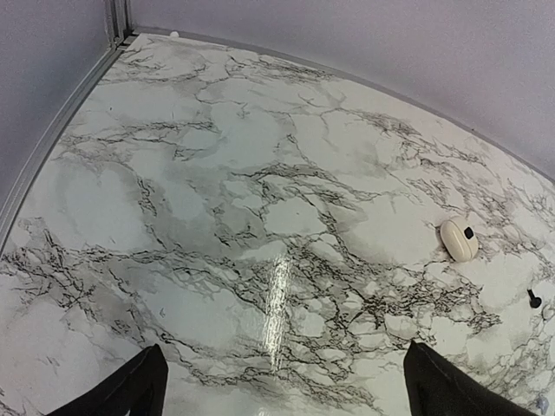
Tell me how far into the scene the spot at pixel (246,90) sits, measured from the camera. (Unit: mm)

332 millimetres from the camera.

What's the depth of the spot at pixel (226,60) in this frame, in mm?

Close to 351 millimetres.

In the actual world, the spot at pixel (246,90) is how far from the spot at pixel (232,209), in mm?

My estimate is 162 millimetres.

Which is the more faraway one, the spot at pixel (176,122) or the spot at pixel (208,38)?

The spot at pixel (208,38) sits farther back.

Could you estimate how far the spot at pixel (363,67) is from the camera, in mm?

Around 407 millimetres.

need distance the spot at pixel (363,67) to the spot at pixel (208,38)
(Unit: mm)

About 242 millimetres, straight-line.

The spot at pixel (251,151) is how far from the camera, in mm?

I'd estimate 293 millimetres.

